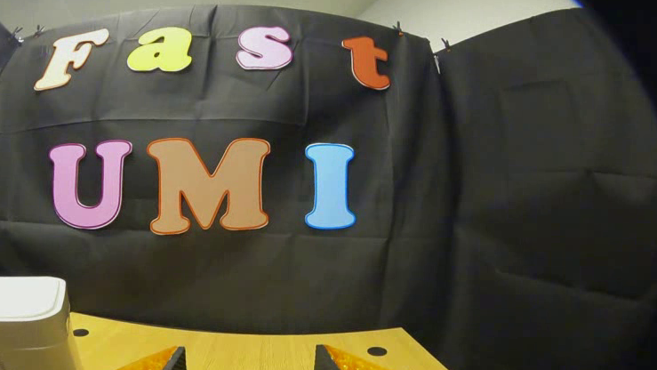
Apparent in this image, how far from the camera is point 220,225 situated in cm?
81.4

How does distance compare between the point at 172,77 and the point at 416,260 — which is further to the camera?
the point at 416,260

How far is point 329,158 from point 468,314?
2.774 feet

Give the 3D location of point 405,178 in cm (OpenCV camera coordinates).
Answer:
(29.1, -3.9, 107.7)

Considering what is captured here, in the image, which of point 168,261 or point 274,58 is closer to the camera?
point 168,261

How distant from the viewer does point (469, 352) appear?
2.884 ft

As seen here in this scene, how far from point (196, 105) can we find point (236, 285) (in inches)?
26.11

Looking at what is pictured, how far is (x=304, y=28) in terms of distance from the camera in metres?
1.048

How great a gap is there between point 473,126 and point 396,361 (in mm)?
1009

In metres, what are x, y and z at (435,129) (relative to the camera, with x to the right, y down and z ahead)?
(0.465, -0.282, 1.183)

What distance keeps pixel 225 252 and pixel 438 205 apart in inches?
32.38

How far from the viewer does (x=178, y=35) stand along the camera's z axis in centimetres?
86.4

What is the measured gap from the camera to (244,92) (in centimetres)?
90.1

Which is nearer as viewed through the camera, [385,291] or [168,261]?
[168,261]

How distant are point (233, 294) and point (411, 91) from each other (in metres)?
1.122

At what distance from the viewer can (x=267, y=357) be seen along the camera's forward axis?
631mm

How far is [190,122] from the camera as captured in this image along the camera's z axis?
823mm

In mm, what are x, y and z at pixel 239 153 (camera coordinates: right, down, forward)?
(-262, -116, 864)

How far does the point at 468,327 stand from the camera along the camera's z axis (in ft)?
3.058

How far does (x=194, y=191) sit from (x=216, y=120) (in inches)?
10.42

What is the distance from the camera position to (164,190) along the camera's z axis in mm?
765
